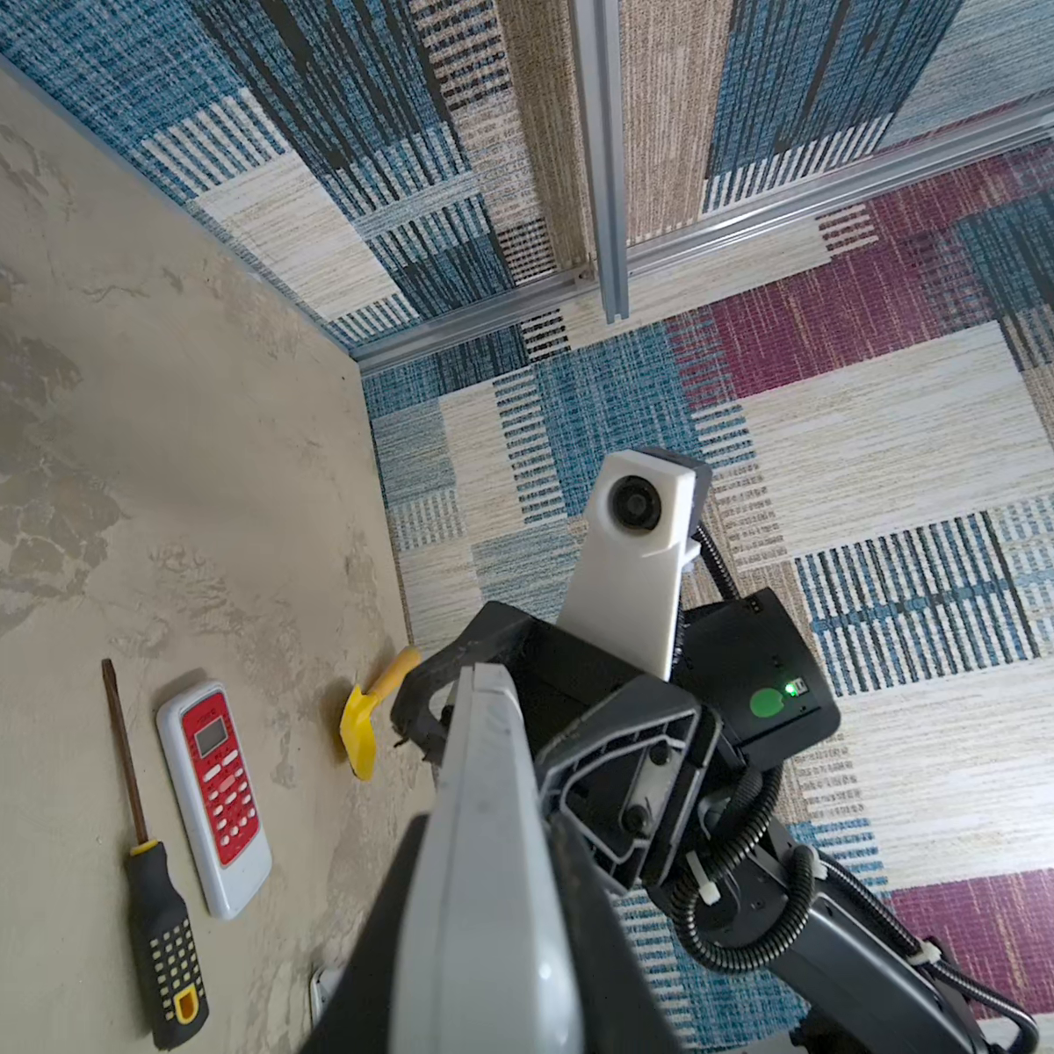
Measured end to end, the white rectangular plastic remote control located at column 194, row 718 is approximately 5.4 in.
The nearer to the camera, of the screwdriver located at column 159, row 920 and the white rectangular plastic remote control located at column 194, row 718, is the screwdriver.
To grasp the white rectangular plastic remote control located at column 194, row 718, the gripper must open about 1.8 in.
